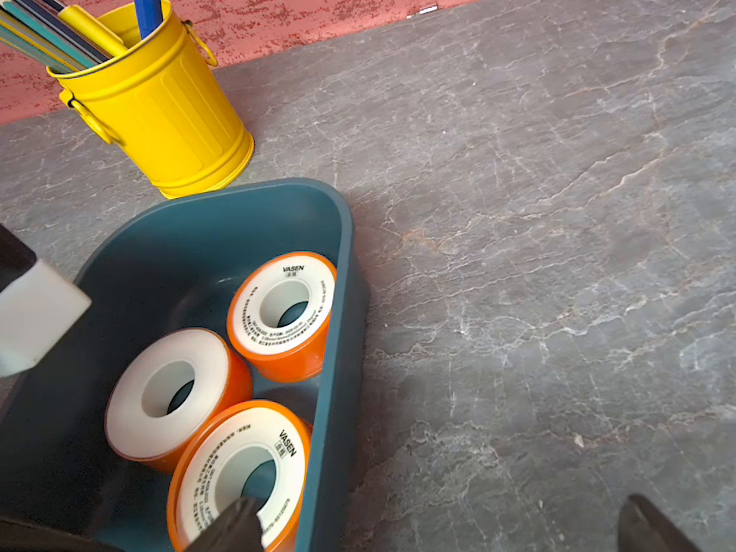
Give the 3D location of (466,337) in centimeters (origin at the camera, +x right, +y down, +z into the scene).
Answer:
(5.7, 3.2, 24.7)

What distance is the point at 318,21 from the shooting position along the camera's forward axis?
530 millimetres

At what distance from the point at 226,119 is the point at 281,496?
0.966 ft

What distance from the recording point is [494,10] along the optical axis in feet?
1.431

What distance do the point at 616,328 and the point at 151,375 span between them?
25.6cm

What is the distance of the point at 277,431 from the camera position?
225 millimetres

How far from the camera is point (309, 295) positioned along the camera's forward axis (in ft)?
0.869

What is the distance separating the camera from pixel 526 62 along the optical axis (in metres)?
0.373

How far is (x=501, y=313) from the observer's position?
24.8 centimetres

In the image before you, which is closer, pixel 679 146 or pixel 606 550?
pixel 606 550

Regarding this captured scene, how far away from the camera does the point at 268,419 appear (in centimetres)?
22.9

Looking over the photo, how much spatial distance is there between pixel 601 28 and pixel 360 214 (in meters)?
0.270

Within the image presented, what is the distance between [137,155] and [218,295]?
0.445 feet

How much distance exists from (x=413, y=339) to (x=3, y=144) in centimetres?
58.8

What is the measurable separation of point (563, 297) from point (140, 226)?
25.6 centimetres

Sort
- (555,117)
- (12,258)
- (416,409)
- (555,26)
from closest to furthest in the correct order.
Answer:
(12,258)
(416,409)
(555,117)
(555,26)

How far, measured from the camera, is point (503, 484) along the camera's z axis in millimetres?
199

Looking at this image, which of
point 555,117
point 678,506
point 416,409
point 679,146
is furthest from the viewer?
point 555,117

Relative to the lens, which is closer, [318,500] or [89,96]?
[318,500]

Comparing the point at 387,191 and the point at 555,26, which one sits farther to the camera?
the point at 555,26

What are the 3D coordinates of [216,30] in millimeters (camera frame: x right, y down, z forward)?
(-173, -269, 550)

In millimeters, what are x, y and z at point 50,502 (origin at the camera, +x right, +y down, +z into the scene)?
(-153, 104, 243)

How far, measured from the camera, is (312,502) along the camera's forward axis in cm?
15.9
